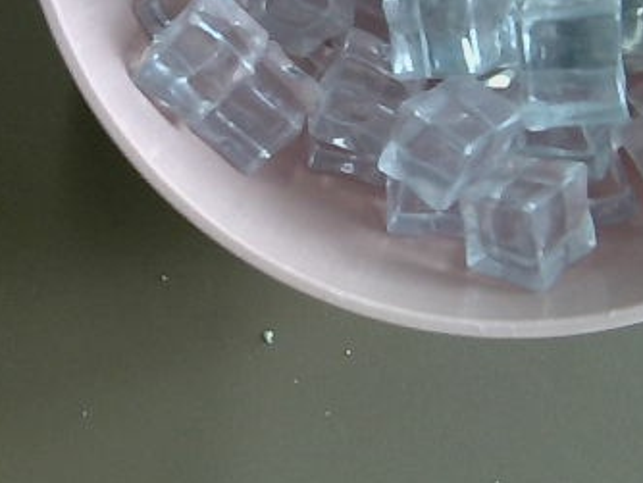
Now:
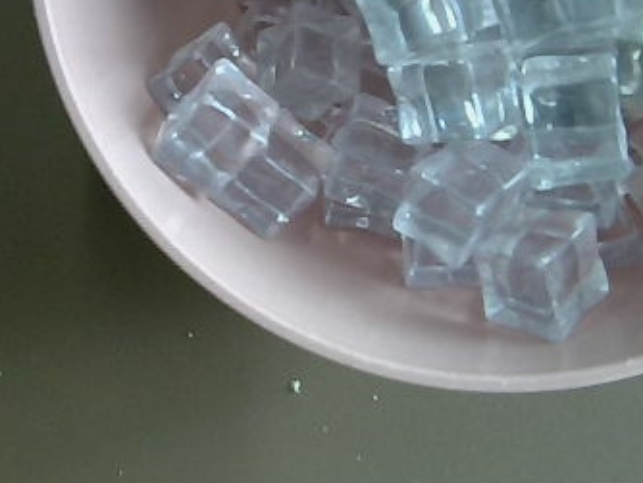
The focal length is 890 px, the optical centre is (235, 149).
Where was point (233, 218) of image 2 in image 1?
[215, 151]
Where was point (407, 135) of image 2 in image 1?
[399, 70]
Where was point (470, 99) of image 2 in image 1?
[468, 35]
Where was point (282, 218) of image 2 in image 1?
[264, 154]
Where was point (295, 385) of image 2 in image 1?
[268, 336]
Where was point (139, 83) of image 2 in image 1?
[125, 6]
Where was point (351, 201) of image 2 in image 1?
[337, 141]
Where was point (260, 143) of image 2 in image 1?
[247, 70]
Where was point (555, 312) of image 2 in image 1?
[539, 263]
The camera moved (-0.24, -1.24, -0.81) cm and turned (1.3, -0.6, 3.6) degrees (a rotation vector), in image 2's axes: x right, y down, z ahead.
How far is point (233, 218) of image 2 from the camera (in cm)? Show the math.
Match in image 1: (215, 151)
Lens distortion: small
Without the rotation = (215, 151) rotated by (-1.3, 0.6, -3.6) degrees = (225, 172)
Disparity in y = 172 - 218 = -46 px
Pixels from centre = 172 - 149 = 23 px
Depth = (focal length × move down - pixels from centre × move ahead) / disparity = (890 × (-1.24) - 23 × (-0.81)) / (-46) = (-1103.6 - (-18.63)) / (-46) = -1084.97 / (-46) = 23.6 cm
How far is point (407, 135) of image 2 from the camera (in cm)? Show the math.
Match in image 1: (399, 70)
Lens distortion: small
Without the rotation = (399, 70) rotated by (-1.3, 0.6, -3.6) degrees = (404, 80)
Disparity in y = 80 - 135 = -55 px
Pixels from centre = 80 - 149 = -69 px
Depth = (focal length × move down - pixels from centre × move ahead) / disparity = (890 × (-1.24) - (-69) × (-0.81)) / (-55) = (-1103.6 - 55.89) / (-55) = -1159.49 / (-55) = 21.1 cm
